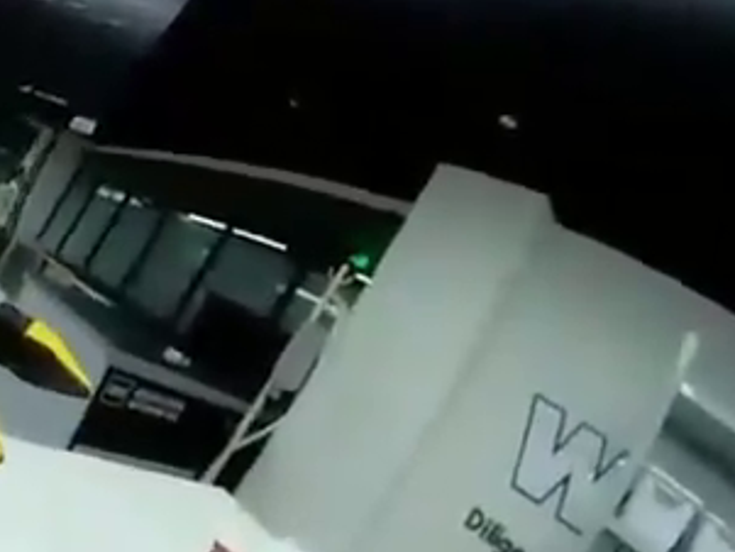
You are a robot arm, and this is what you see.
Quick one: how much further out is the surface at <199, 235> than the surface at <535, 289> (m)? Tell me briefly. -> It's 1.83 meters farther away.
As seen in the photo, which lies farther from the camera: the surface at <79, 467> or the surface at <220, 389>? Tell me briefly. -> The surface at <220, 389> is deeper.
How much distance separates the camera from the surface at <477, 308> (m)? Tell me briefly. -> Looks like 2.52 meters.
